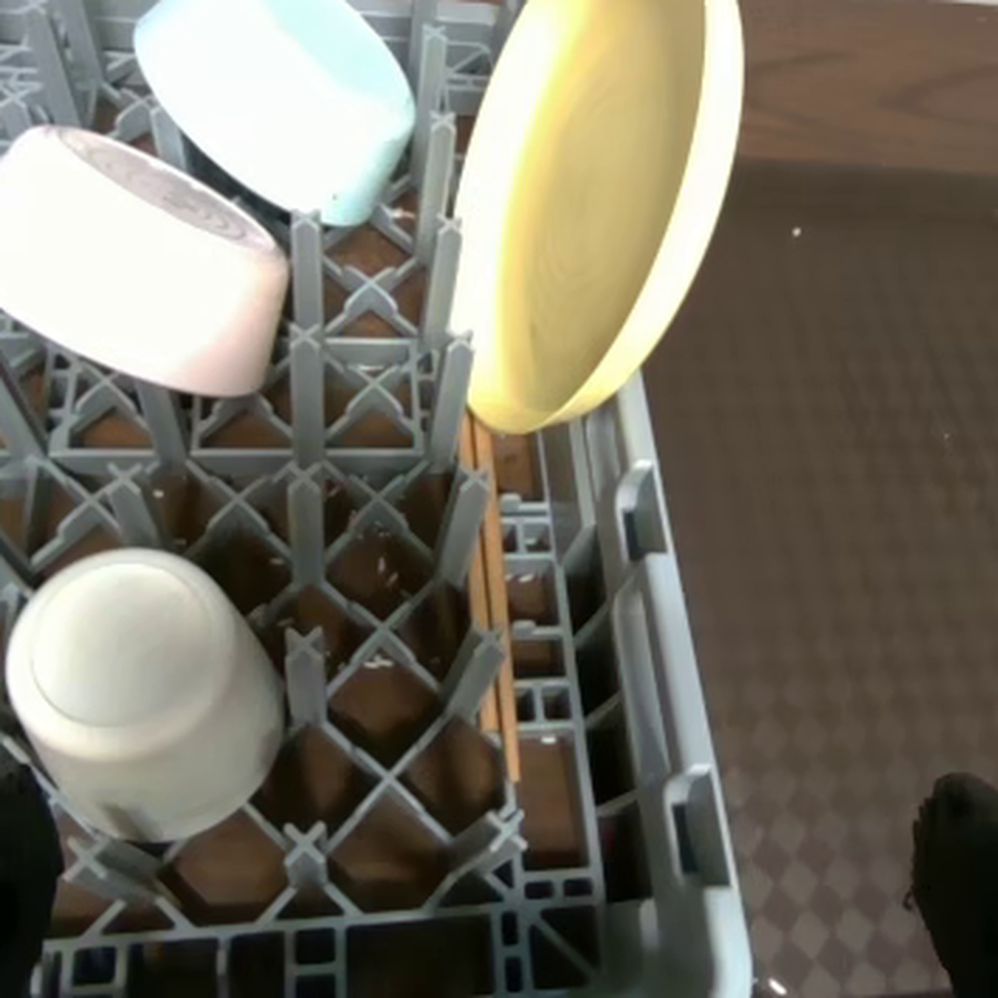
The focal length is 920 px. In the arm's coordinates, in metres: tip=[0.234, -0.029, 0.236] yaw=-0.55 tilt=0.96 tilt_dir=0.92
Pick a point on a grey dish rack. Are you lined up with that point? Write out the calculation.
Grey dish rack: pixel (663, 686)
Spot straight below the gripper: (369, 931)
Error right in the picture ≈ 0.077 m
Error up in the picture ≈ 0.062 m
Picture right, in the arm's axes = (cos(yaw), sin(yaw)) = (cos(-0.55), sin(-0.55)) = (0.853, -0.523)
Picture up, in the arm's axes = (-sin(yaw), cos(yaw)) = (0.523, 0.853)
Move = error right × picture right + error up × picture up = 0.077 × (0.853, -0.523) + 0.062 × (0.523, 0.853) = (0.098, 0.013) m
New position = tip + move = (0.234, -0.029) + (0.098, 0.013) = (0.332, -0.016) m
Distance to move = √(0.098² + 0.013²) = 0.099 m
Lined up (within 0.02 m)? 0.099 ≥ 0.02, so no
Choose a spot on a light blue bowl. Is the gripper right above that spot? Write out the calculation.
Light blue bowl: pixel (283, 97)
Spot straight below the gripper: (369, 931)
Error right in the picture ≈ -0.057 m
Error up in the picture ≈ 0.277 m
Picture right, in the arm's axes = (cos(yaw), sin(yaw)) = (cos(-0.55), sin(-0.55)) = (0.853, -0.523)
Picture up, in the arm's axes = (-sin(yaw), cos(yaw)) = (0.523, 0.853)
Move = error right × picture right + error up × picture up = -0.057 × (0.853, -0.523) + 0.277 × (0.523, 0.853) = (0.096, 0.266) m
New position = tip + move = (0.234, -0.029) + (0.096, 0.266) = (0.330, 0.237) m
Distance to move = √(0.096² + 0.266²) = 0.283 m
Lined up (within 0.02 m)? 0.283 ≥ 0.02, so no
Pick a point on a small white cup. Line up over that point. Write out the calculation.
Small white cup: pixel (142, 686)
Spot straight below the gripper: (369, 931)
Error right in the picture ≈ -0.065 m
Error up in the picture ≈ 0.050 m
Picture right, in the arm's axes = (cos(yaw), sin(yaw)) = (cos(-0.55), sin(-0.55)) = (0.853, -0.523)
Picture up, in the arm's axes = (-sin(yaw), cos(yaw)) = (0.523, 0.853)
Move = error right × picture right + error up × picture up = -0.065 × (0.853, -0.523) + 0.050 × (0.523, 0.853) = (-0.029, 0.077) m
New position = tip + move = (0.234, -0.029) + (-0.029, 0.077) = (0.205, 0.048) m
Distance to move = √((-0.029)² + 0.077²) = 0.082 m
Already lined up (within 0.02 m)? 0.082 ≥ 0.02, so no
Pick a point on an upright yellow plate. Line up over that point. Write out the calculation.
Upright yellow plate: pixel (599, 193)
Spot straight below the gripper: (369, 931)
Error right in the picture ≈ 0.063 m
Error up in the picture ≈ 0.244 m
Picture right, in the arm's axes = (cos(yaw), sin(yaw)) = (cos(-0.55), sin(-0.55)) = (0.853, -0.523)
Picture up, in the arm's axes = (-sin(yaw), cos(yaw)) = (0.523, 0.853)
Move = error right × picture right + error up × picture up = 0.063 × (0.853, -0.523) + 0.244 × (0.523, 0.853) = (0.181, 0.175) m
New position = tip + move = (0.234, -0.029) + (0.181, 0.175) = (0.415, 0.146) m
Distance to move = √(0.181² + 0.175²) = 0.252 m
Already lined up (within 0.02 m)? 0.252 ≥ 0.02, so no
